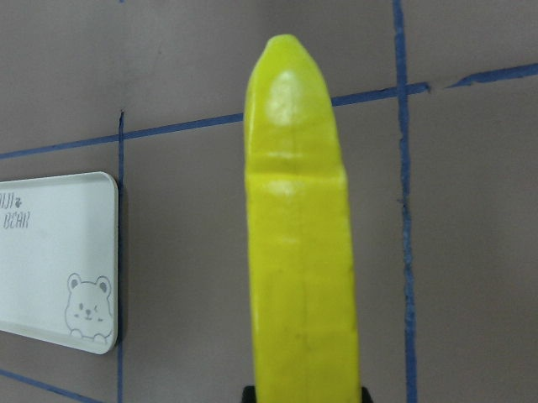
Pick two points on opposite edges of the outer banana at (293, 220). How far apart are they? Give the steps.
Real span ≈ 3.3 cm
Edge pixels: (248, 223), (349, 217)
Span in the image = √((349 - 248)² + (223 - 217)²) = 101 px
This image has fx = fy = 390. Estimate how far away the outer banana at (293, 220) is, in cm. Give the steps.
Distance from the camera = focal length · real span / span in the image = 390 · 3.3 / 101 = 12.7 cm
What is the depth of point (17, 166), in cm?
70.8
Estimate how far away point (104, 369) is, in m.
0.57
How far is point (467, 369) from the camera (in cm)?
34.8
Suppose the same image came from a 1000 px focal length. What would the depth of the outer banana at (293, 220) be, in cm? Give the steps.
Distance from the camera = focal length · real span / span in the image = 1000 · 3.3 / 101 = 32.7 cm
